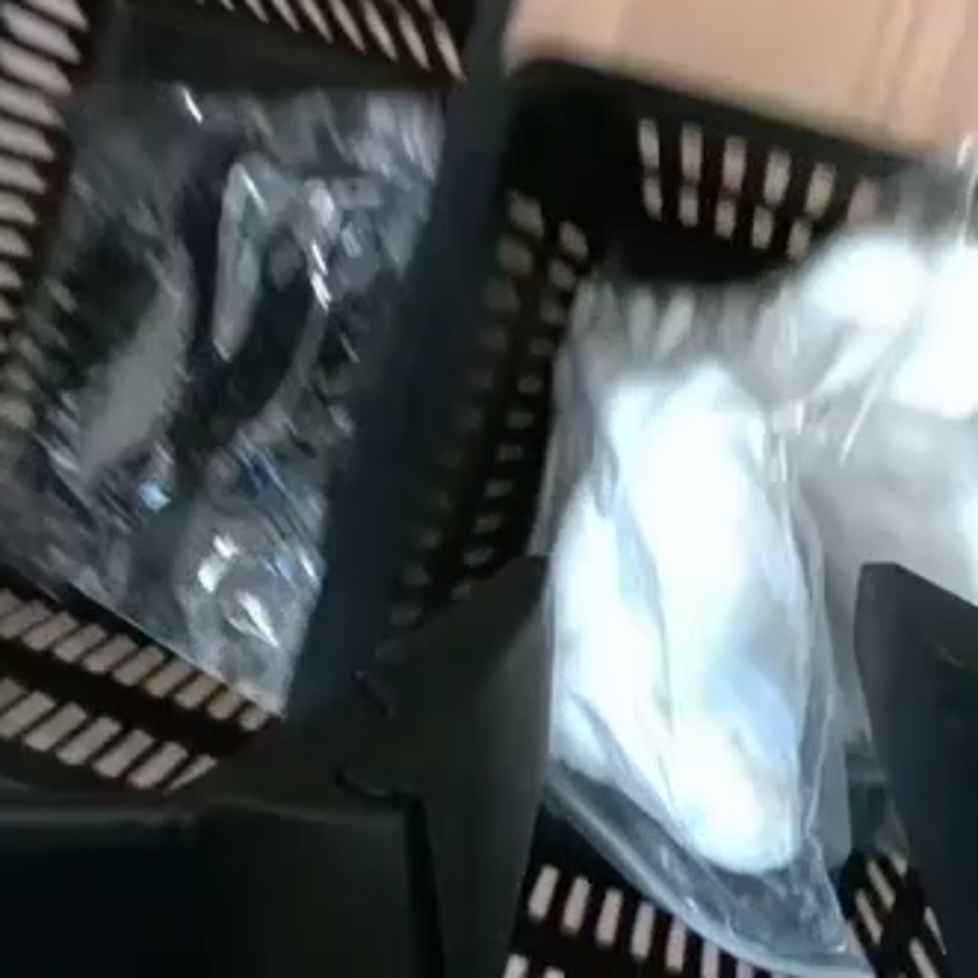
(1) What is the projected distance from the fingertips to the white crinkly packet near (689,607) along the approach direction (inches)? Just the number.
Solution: 0.6
